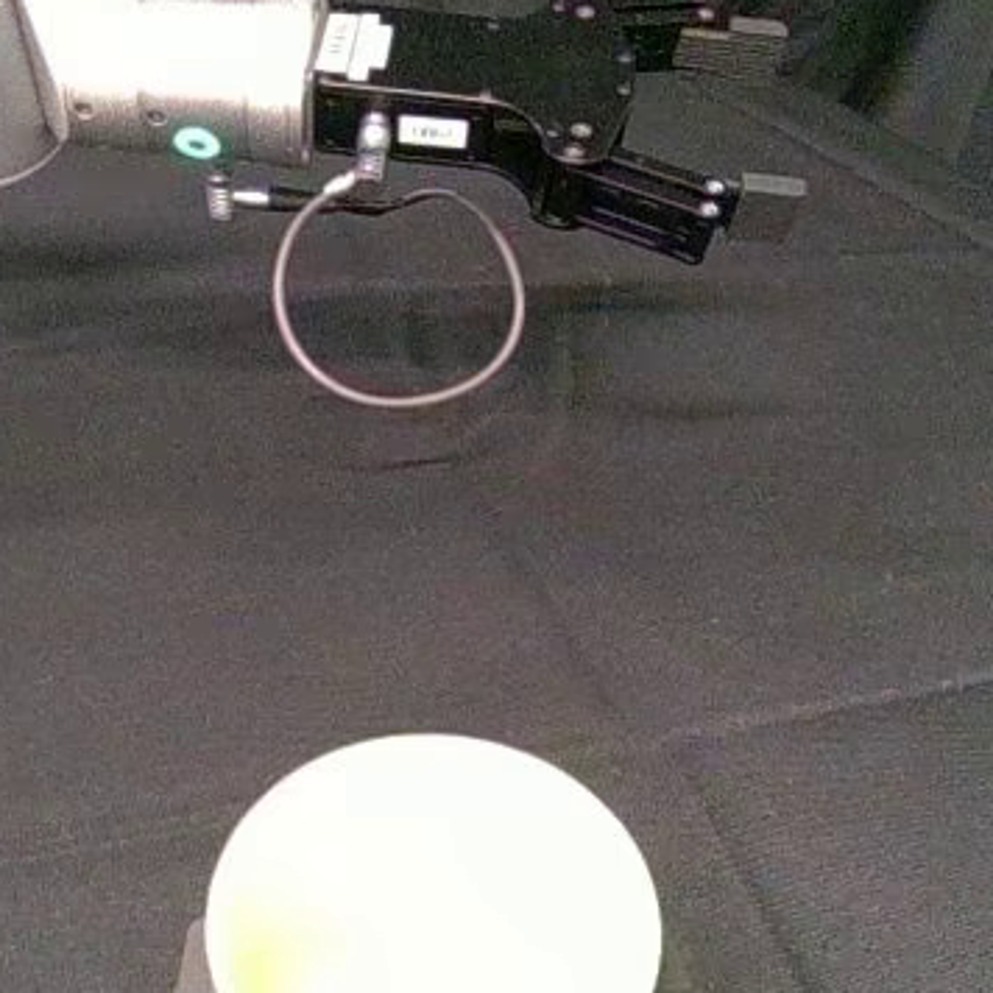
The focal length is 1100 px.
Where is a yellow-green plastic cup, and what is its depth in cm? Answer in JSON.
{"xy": [436, 921], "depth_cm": 17.8}
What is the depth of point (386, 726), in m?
0.294
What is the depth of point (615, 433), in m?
0.404
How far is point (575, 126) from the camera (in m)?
0.320
